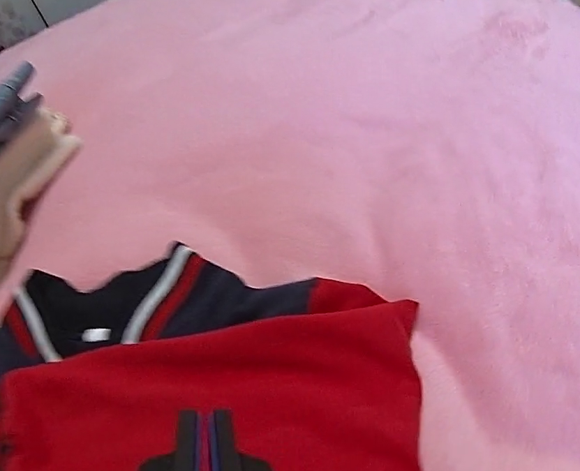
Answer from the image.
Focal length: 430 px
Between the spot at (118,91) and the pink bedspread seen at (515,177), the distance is 47.5 centimeters.
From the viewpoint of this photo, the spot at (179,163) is 35.1 centimeters away.
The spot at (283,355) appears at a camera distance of 20.1 centimeters.
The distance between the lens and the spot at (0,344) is 23.1 centimeters.
